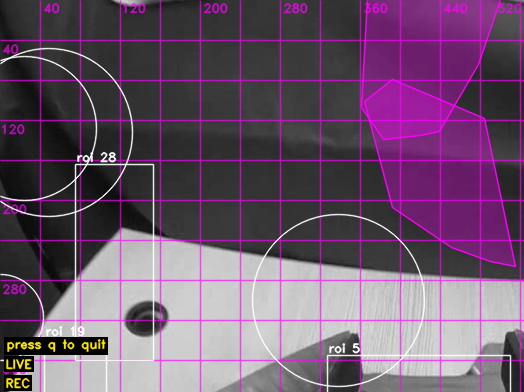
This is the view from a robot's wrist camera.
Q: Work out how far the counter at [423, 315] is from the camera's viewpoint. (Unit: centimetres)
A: 36.3 centimetres
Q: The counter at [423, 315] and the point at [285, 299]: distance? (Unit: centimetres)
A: 15.9 centimetres
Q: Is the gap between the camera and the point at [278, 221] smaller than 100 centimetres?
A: yes
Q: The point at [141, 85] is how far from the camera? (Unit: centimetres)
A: 39.1 centimetres
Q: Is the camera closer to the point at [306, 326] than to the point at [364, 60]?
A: no
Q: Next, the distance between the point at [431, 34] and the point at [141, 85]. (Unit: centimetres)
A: 30.3 centimetres
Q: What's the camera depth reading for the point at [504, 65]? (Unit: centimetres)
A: 24.3 centimetres
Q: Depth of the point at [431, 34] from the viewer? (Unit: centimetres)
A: 25.7 centimetres
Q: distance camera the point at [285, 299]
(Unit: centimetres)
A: 42.3 centimetres
